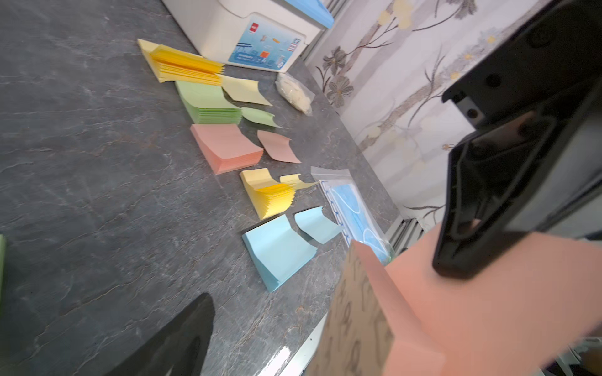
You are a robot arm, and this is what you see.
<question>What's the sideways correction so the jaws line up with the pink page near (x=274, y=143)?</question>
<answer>left 2.4 inches</answer>
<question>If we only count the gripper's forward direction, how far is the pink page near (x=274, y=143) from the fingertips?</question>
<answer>about 13.7 inches</answer>
